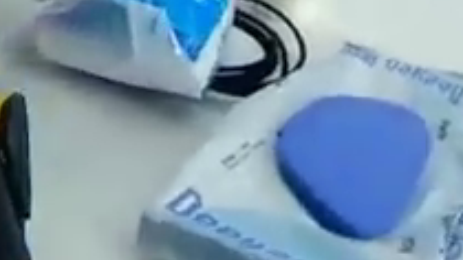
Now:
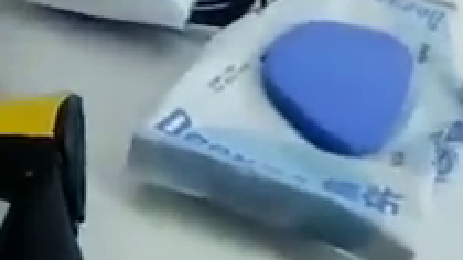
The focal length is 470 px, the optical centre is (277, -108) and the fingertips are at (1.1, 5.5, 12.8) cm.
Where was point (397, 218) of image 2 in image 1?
out of view
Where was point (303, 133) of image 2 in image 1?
[314, 215]
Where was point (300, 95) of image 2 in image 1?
[313, 176]
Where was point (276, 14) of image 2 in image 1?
[295, 86]
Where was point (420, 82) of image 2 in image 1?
[437, 161]
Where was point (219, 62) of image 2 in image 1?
[234, 139]
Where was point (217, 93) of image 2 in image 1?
[229, 171]
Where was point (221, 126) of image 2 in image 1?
[232, 207]
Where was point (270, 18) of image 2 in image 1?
[288, 91]
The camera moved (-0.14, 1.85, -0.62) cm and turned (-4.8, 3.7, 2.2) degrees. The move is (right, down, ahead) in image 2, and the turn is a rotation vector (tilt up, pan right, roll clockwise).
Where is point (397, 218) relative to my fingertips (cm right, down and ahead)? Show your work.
Same point in image 1: out of view, so can't triangulate
Estimated depth ~ 12.4 cm
Right of the camera ~ 4.0 cm
Down from the camera ~ 10.8 cm
From the fingertips = (right, down, depth) - fingertips = (4.0, 10.8, 12.4) - (1.1, 5.5, 12.8) = (2.9, 5.3, -0.4) cm
Between the fingers? no
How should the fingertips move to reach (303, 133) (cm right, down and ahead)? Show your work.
Same point in image 1: (314, 215)
Lens distortion: too large to triangulate
Estimated depth ~ 17.9 cm
Right of the camera ~ 1.1 cm
Down from the camera ~ 10.2 cm
From the fingertips = (right, down, depth) - fingertips = (1.1, 10.2, 17.9) - (1.1, 5.5, 12.8) = (0.0, 4.7, 5.1) cm
Between the fingers? no
